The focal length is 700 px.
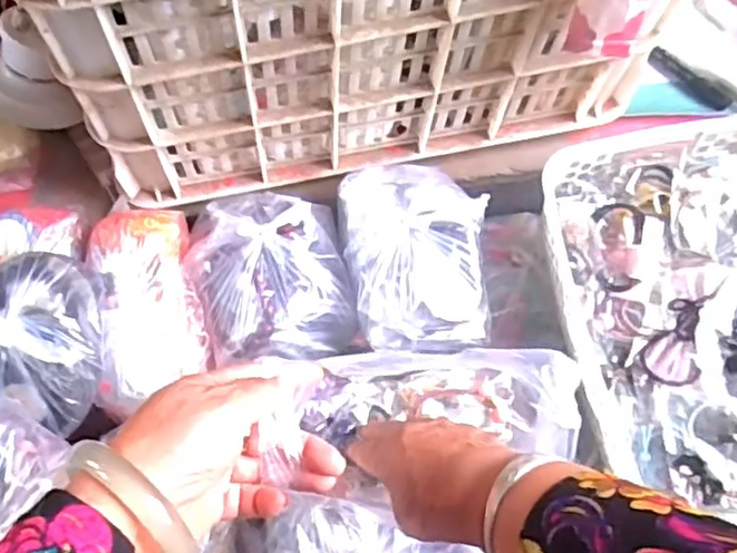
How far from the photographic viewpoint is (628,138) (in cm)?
60.5

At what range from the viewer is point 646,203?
0.57 meters

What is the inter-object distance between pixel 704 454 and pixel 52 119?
62.1 centimetres

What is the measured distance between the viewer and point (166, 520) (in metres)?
0.28

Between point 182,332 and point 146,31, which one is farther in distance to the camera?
point 182,332

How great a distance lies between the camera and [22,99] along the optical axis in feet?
2.08

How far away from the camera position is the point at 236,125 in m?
0.56

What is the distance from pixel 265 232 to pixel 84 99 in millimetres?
177

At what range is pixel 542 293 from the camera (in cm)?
64.3

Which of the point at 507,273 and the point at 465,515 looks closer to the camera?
the point at 465,515

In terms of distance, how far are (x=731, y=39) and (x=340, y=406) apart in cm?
55.3

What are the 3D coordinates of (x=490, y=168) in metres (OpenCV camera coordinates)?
(0.113, -0.103, 0.691)

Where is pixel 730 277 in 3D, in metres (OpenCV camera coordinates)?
(0.263, 0.001, 0.556)

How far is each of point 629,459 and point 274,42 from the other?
1.301ft

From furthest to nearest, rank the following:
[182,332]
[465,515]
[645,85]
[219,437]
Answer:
[645,85]
[182,332]
[465,515]
[219,437]

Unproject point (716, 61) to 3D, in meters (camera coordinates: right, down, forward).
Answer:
(0.336, -0.210, 0.740)

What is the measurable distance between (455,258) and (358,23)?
204mm

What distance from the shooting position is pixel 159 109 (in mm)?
521

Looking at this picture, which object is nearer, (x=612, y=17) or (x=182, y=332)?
(x=612, y=17)

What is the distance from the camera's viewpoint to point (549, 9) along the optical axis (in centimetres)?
53.7

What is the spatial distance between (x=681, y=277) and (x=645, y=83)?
25.7cm

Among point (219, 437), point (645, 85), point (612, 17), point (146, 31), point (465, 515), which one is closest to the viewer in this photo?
point (219, 437)

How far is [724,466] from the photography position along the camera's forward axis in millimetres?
528
